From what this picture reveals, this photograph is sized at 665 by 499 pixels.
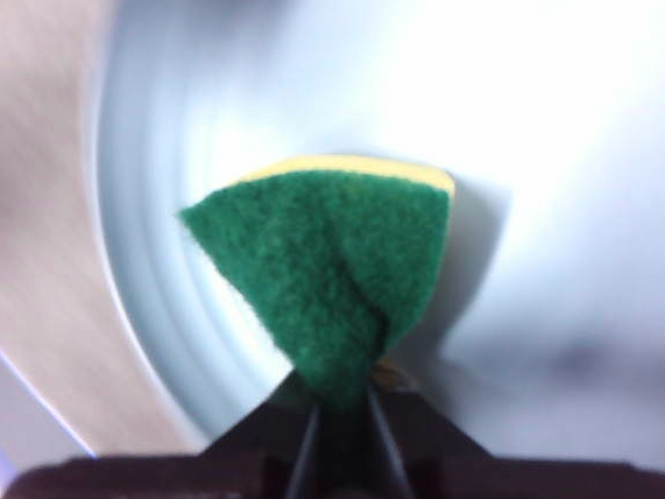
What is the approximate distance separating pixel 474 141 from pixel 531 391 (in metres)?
0.069

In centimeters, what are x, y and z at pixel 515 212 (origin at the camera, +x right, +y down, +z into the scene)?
(4.7, -0.9, 13.4)

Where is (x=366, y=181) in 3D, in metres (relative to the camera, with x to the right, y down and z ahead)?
(0.008, -0.015, 0.119)

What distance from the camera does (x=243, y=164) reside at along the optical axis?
16.0 centimetres

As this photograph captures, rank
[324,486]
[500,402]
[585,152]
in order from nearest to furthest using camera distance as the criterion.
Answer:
[324,486], [585,152], [500,402]

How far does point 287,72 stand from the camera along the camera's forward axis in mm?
148

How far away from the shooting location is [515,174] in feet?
0.434

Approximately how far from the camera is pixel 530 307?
0.450ft

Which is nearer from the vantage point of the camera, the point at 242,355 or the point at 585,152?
the point at 585,152

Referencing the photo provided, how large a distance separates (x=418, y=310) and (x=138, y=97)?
0.104 metres

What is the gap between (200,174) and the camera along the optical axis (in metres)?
0.166

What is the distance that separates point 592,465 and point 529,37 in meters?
0.101

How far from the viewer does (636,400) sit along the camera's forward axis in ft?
0.428

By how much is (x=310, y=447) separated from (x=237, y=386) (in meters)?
0.097

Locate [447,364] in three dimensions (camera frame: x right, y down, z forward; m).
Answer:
(0.033, 0.033, 0.152)

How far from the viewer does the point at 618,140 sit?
122 mm

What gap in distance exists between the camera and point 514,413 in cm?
14.4

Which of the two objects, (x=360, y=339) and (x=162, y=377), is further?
(x=162, y=377)

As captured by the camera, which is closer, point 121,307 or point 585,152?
point 585,152

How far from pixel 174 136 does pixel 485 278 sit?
0.332 feet

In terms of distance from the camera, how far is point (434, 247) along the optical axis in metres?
0.121

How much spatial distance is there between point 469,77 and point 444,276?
0.173 ft

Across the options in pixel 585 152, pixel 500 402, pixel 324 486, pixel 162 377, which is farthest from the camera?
pixel 162 377
